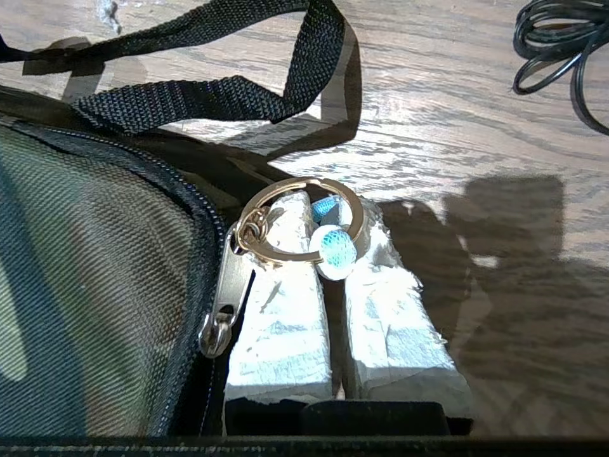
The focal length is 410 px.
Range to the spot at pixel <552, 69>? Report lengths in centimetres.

Looks like 23.9 cm.

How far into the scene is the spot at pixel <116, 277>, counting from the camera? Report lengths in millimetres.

Around 112 mm.

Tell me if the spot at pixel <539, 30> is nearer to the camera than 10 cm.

Nope

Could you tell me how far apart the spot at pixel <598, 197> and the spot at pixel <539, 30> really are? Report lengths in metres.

0.101 m or so.

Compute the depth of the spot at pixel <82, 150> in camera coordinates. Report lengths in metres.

The depth is 0.119 m.

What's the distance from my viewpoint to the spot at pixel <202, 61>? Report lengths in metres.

It's roughly 0.285 m from the lens.

